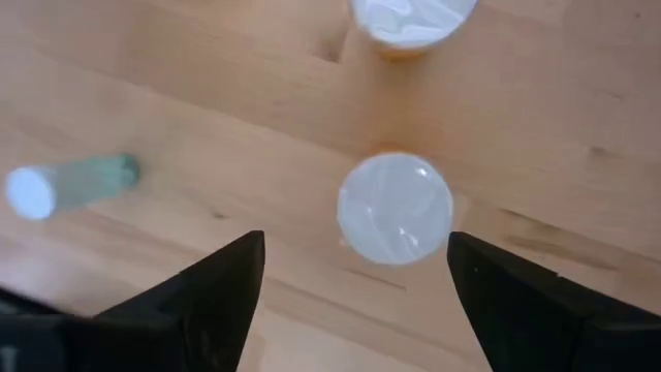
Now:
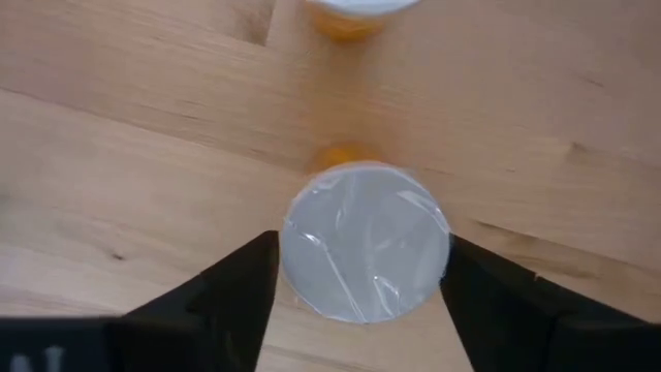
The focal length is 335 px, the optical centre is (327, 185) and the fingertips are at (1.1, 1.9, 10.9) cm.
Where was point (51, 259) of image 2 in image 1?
[172, 214]
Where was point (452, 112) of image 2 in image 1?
[487, 118]
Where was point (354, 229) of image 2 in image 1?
[387, 198]
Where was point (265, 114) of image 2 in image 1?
[337, 114]
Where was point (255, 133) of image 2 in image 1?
[328, 129]
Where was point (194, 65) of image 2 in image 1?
[286, 76]
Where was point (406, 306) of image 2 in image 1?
[423, 252]
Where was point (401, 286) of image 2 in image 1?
[419, 239]
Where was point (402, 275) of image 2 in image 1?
[420, 232]
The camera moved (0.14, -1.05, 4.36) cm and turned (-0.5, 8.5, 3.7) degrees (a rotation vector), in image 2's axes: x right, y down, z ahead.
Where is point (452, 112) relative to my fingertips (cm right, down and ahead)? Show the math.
Same point in image 1: (487, 118)
Lens distortion: small
Without the rotation = (487, 118) rotated by (0.5, -8.5, -3.7) degrees = (425, 111)
Shift in x = 425 - 452 = -27 px
Pixels from centre = 425 - 327 = 98 px
Depth = (focal length * move right - pixels from centre * move ahead) / shift = (335 * 0.14 - 98 * 4.36) / (-27) = (46.9 - 427.28) / (-27) = -380.38 / (-27) = 14.1 cm
Right of the camera = (x - centre x) * depth / focal length = (452 - 327) * 14.1 / 335 = 5.3 cm
Down from the camera = (y - centre y) * depth / focal length = (112 - 185) * 14.1 / 335 = -3.1 cm
From the fingertips = (right, down, depth) - fingertips = (5.3, -3.1, 14.1) - (1.1, 1.9, 10.9) = (4.2, -5.0, 3.2) cm
Between the fingers? no
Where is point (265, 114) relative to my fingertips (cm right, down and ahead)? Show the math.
Same point in image 1: (337, 114)
Lens distortion: small, but the point shifts too little to triangulate reliably
Depth ≈ 14.3 cm
Right of the camera = (x - centre x) * depth / focal length = (265 - 327) * 14.3 / 335 = -2.6 cm
Down from the camera = (y - centre y) * depth / focal length = (114 - 185) * 14.3 / 335 = -3.0 cm
From the fingertips = (right, down, depth) - fingertips = (-2.6, -3.0, 14.3) - (1.1, 1.9, 10.9) = (-3.7, -4.9, 3.4) cm
Between the fingers? no
